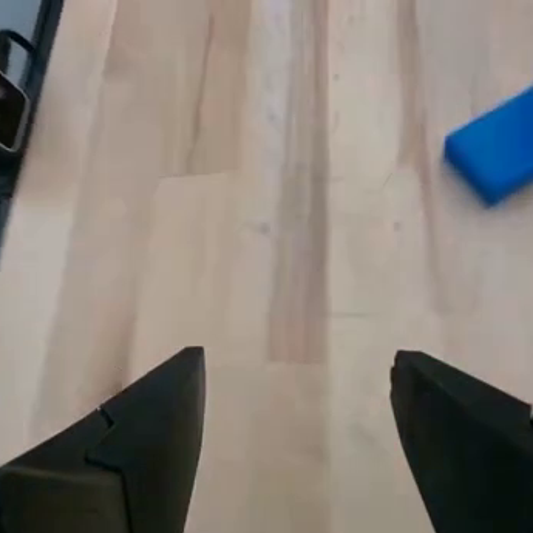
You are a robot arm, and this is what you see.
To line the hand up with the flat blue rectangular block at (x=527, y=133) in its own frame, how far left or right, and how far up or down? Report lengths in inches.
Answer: Right by 4.2 inches, up by 1.6 inches
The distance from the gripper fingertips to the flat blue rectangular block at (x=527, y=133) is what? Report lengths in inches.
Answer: Approximately 6.6 inches
